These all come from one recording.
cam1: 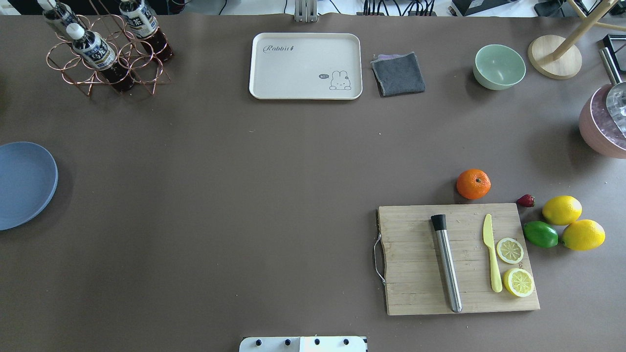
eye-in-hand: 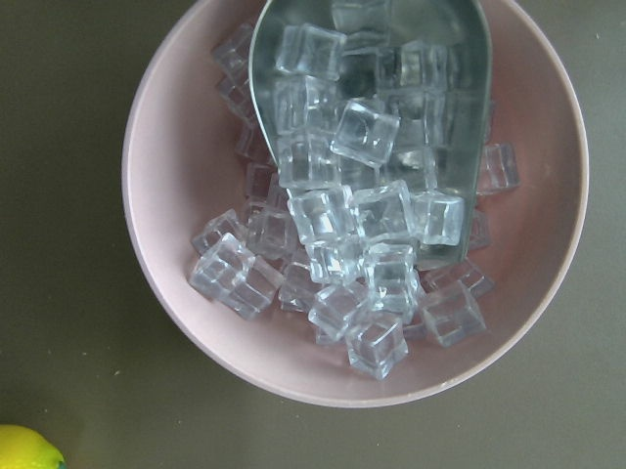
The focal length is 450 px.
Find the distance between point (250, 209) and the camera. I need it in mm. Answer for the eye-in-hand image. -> 264
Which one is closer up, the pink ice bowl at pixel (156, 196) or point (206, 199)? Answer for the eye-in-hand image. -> pink ice bowl at pixel (156, 196)
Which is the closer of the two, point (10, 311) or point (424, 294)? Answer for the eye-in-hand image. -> point (424, 294)
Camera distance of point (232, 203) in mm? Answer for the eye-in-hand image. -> 269
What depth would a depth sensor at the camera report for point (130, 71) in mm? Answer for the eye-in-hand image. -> 285
